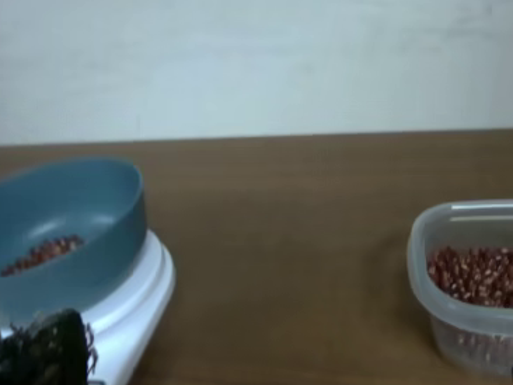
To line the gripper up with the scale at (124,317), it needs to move 141 millimeters left.
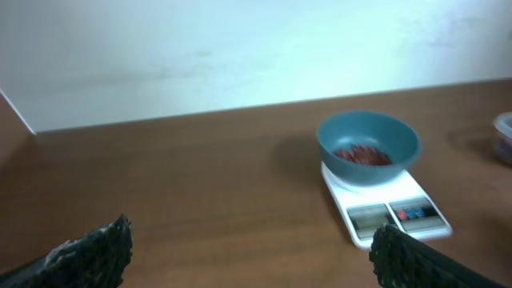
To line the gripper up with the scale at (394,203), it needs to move 230 millimeters right.
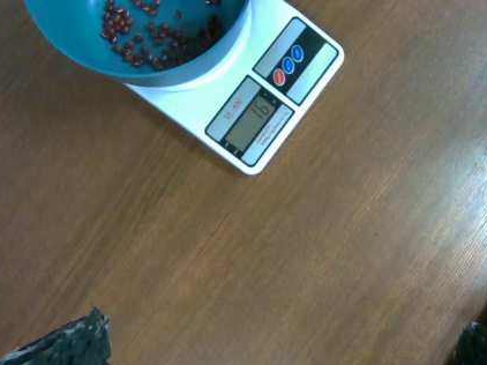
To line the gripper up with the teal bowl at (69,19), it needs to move 175 millimeters left.
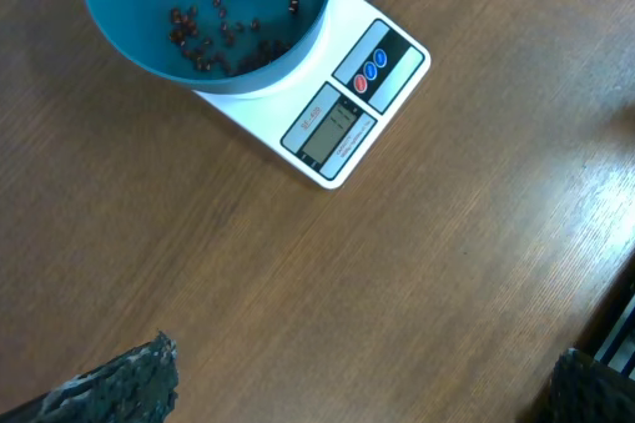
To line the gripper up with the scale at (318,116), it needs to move 45 millimeters left.
